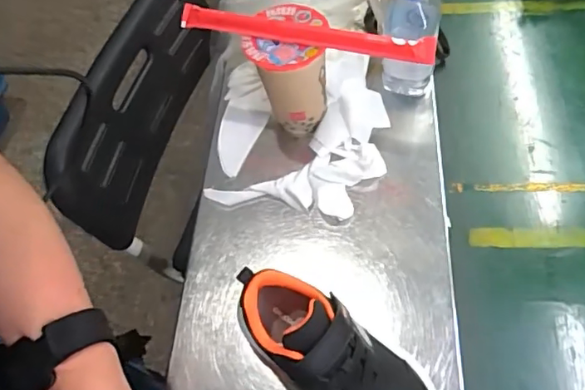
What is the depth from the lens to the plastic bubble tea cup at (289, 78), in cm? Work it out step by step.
Opposite edges: (294, 3), (292, 135)
True size across the line of sight: about 14.6 cm
Size in the image = sqrt((294 - 292)^2 + (135 - 3)^2) = 132 px
Focal length: about 520 px
Depth = focal length * true size / size in the image = 520 * 14.6 / 132 = 57.5 cm
